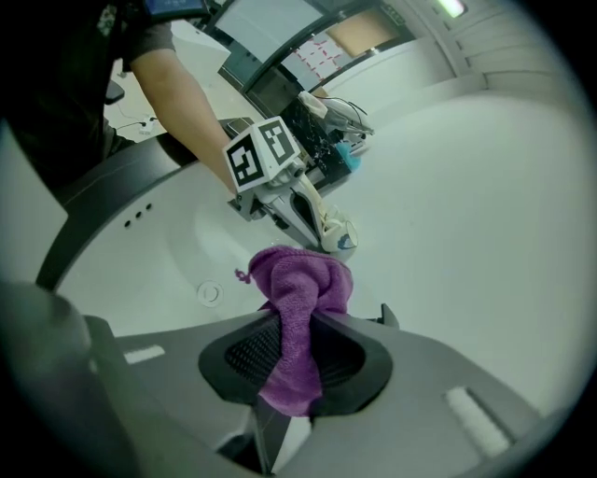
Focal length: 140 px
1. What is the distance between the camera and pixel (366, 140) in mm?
1034
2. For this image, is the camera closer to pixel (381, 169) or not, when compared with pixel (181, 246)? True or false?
False.
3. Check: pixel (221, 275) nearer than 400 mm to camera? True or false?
True.
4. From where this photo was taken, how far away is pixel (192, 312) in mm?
240
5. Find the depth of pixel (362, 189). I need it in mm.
602
